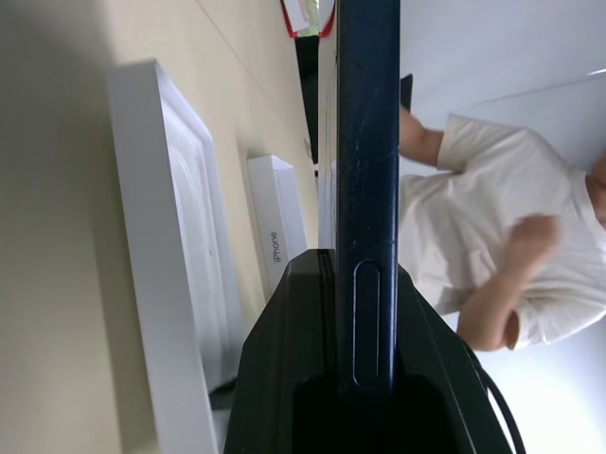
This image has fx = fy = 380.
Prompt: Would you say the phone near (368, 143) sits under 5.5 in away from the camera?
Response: yes

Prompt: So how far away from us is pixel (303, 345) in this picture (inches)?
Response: 2.5 in

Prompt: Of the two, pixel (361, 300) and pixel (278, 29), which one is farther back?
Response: pixel (278, 29)

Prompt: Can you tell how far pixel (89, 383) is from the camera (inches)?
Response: 5.1 in

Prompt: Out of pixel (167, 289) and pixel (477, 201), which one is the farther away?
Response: pixel (477, 201)

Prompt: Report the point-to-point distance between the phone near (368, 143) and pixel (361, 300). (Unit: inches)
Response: 1.0 in

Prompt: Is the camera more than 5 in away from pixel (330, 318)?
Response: no

